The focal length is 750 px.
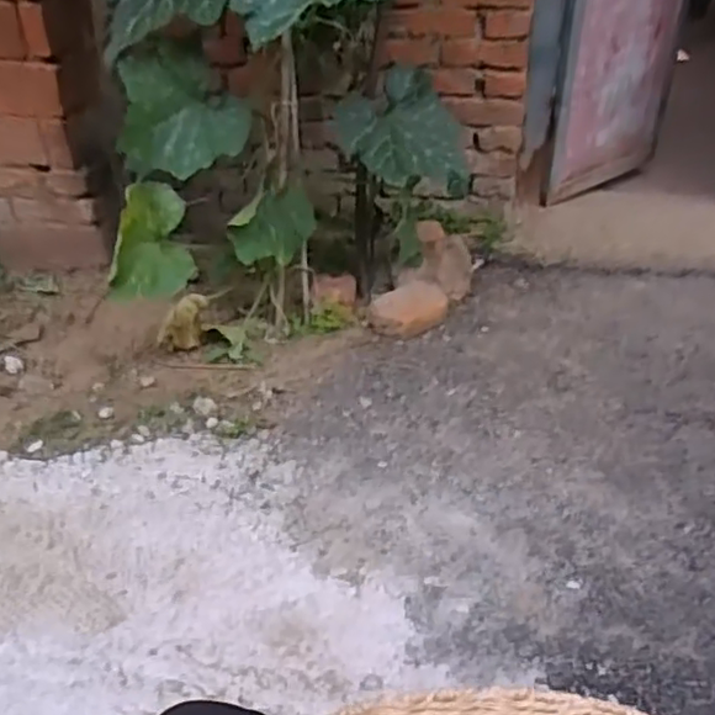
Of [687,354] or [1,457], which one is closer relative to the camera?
[1,457]

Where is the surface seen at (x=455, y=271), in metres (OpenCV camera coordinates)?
(0.261, -0.216, 2.054)

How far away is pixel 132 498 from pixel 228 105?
0.83 meters

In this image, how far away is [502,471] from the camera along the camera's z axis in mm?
1465

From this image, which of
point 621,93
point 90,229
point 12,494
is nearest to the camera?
point 12,494

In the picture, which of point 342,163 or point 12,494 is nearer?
point 12,494

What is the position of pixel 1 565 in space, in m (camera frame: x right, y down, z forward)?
(-0.610, 0.357, 1.236)

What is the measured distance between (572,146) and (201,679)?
2.12m

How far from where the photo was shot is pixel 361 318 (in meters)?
1.92

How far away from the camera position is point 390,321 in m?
1.90

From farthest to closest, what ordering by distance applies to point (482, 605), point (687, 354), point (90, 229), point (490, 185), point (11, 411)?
point (490, 185), point (90, 229), point (687, 354), point (11, 411), point (482, 605)

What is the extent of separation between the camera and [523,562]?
1237mm

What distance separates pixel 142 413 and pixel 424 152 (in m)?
0.91

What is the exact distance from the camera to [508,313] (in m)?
1.99

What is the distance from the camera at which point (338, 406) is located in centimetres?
163.0

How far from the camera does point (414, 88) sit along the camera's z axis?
1.91 meters

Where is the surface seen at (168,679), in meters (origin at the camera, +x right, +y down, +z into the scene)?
(-0.276, 0.468, 1.023)

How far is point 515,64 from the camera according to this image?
87.17 inches

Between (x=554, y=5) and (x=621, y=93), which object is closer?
(x=554, y=5)

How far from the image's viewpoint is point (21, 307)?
2075mm

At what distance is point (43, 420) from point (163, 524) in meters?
0.49

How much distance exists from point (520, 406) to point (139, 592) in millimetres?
899

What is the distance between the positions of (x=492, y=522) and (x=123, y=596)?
653 mm
